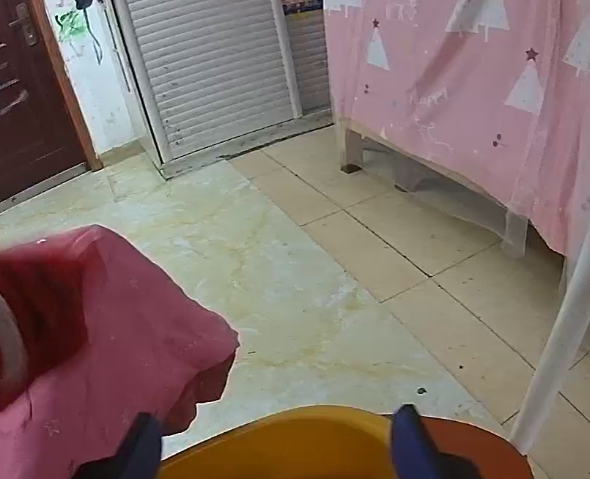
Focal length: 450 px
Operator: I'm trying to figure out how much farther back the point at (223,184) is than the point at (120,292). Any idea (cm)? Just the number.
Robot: 178
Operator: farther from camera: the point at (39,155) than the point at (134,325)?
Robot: yep
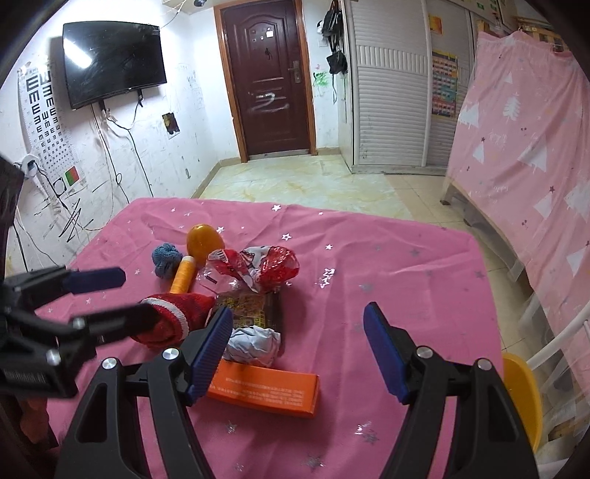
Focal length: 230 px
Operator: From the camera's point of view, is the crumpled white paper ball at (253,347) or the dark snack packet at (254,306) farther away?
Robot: dark snack packet
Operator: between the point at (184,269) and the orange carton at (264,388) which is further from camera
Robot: point at (184,269)
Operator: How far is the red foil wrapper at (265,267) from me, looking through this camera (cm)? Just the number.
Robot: 16
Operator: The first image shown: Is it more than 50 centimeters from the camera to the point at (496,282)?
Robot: yep
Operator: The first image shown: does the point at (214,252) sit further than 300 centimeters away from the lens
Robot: nope
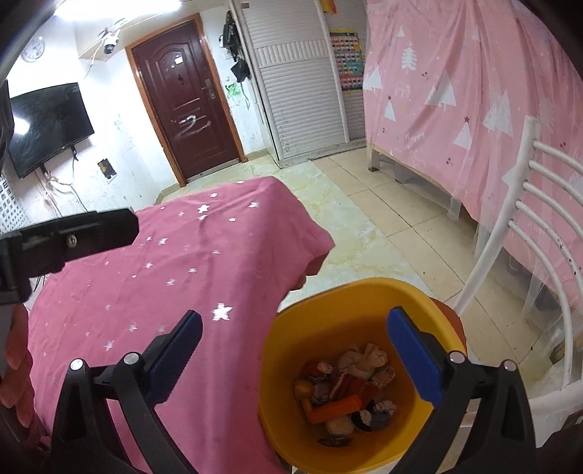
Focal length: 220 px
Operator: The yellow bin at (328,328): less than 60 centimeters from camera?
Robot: yep
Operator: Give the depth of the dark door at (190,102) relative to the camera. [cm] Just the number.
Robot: 195
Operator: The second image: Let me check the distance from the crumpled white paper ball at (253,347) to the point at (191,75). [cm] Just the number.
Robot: 258
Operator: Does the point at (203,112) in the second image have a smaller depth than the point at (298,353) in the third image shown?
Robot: nope
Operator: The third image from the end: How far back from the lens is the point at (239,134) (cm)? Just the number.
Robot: 229
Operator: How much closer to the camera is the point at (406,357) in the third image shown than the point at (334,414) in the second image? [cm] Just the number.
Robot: 3
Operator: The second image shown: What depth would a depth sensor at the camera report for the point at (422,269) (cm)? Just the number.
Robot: 19
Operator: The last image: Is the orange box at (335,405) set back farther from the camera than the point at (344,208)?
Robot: nope
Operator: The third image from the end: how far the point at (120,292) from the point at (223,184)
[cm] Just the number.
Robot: 182
